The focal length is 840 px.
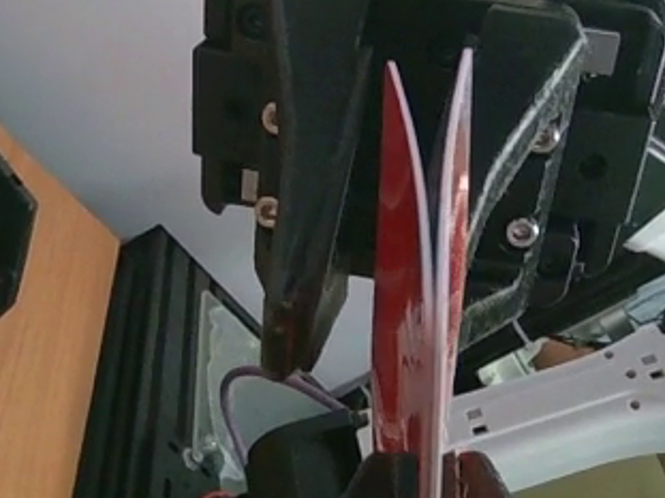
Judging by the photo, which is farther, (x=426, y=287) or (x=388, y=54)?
(x=388, y=54)

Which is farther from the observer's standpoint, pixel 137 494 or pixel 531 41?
pixel 137 494

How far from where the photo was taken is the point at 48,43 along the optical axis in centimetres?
62.4

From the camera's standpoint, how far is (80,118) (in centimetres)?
66.4

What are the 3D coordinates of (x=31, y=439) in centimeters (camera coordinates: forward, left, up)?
(48.8, 16.7, -10.5)

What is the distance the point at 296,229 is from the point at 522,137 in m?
0.045

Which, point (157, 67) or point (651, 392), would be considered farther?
point (157, 67)

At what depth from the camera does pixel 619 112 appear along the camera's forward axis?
18.0 cm

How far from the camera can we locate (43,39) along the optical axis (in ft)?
2.039

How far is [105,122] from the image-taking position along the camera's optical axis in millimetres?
669

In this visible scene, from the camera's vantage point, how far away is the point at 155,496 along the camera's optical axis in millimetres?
538

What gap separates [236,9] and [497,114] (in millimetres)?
63

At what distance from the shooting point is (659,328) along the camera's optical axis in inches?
18.74

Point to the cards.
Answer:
(422, 263)

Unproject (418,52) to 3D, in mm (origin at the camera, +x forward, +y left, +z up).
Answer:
(162, -17, 39)

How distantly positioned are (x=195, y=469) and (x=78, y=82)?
0.298m

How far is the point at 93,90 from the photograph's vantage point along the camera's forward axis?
0.651 meters

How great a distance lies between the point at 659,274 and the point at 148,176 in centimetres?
48.2
